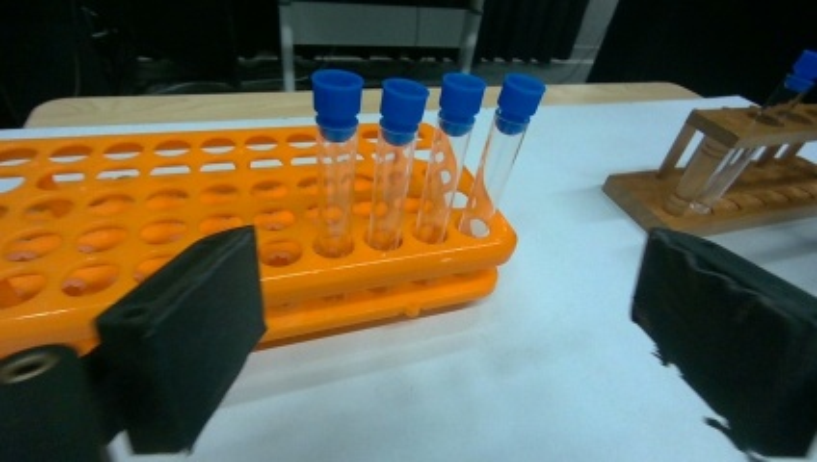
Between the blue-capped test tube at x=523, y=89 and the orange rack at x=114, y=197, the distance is 18 centimetres.
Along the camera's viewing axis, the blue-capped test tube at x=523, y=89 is 16 centimetres out.
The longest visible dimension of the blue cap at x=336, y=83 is 2 centimetres.
